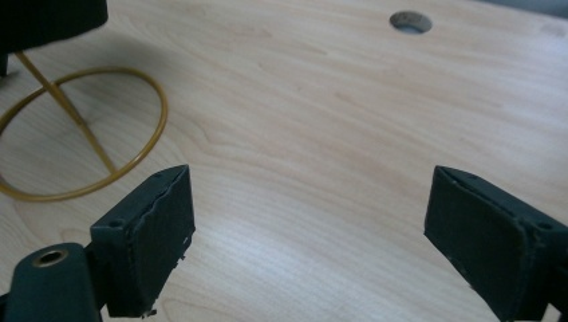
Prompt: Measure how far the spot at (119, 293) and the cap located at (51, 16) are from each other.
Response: 17.3 centimeters

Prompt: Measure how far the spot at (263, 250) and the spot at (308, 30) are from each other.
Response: 26.4 centimeters

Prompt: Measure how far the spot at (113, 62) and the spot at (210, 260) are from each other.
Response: 26.0 centimeters

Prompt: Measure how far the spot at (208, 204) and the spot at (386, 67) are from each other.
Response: 22.6 centimeters

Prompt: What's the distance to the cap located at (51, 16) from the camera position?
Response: 16.0 centimeters

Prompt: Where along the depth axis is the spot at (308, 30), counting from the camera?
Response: 34.6 centimeters

